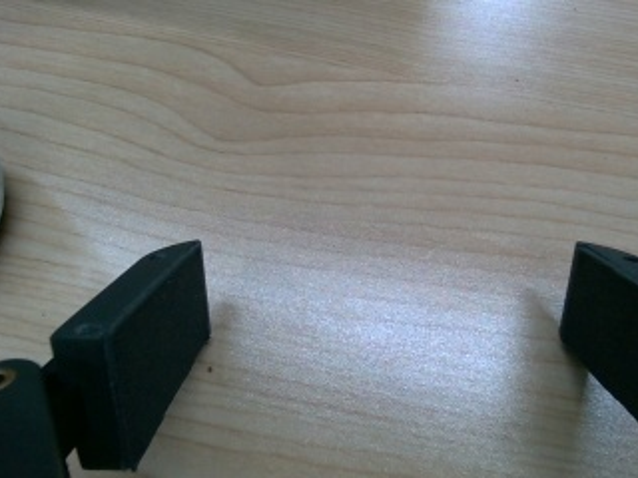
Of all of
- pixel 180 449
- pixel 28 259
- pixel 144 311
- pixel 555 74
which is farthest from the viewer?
pixel 555 74

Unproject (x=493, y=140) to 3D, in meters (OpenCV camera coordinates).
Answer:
(0.052, -0.029, 0.126)

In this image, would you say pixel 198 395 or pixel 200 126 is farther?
pixel 200 126

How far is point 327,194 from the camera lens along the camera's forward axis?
12.0 cm

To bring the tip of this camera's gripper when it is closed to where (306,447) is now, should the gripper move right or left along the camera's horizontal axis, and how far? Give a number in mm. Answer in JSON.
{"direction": "left", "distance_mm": 19}

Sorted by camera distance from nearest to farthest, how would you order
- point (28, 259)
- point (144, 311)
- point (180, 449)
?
point (144, 311) → point (180, 449) → point (28, 259)

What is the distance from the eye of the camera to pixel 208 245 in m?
0.12

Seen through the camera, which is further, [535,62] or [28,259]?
[535,62]

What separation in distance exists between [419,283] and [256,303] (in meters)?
0.04

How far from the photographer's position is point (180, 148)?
0.428 ft

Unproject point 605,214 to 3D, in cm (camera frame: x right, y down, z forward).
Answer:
(7.8, -0.7, 11.2)

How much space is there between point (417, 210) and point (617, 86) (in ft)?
0.27

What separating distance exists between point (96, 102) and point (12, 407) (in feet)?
0.37

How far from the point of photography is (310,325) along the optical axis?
4.06 inches

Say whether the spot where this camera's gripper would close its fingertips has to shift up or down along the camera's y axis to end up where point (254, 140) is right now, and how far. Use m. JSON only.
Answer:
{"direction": "up", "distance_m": 0.036}

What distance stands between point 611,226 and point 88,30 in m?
0.18

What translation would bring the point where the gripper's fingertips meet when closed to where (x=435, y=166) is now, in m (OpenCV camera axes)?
(0.018, -0.027, 0.011)

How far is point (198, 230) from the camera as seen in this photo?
117mm

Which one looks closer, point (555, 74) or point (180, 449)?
point (180, 449)

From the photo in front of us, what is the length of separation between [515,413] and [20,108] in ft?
0.54

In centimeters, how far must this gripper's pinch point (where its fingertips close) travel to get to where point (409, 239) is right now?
1.0

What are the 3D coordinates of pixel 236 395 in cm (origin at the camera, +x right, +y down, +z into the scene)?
(-1.8, 3.5, 9.7)

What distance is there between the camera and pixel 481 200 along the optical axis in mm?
117

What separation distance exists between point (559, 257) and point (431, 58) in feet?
0.26

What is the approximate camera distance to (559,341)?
0.10 meters

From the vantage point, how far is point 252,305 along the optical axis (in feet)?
0.35

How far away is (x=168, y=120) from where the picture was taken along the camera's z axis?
13.6 cm
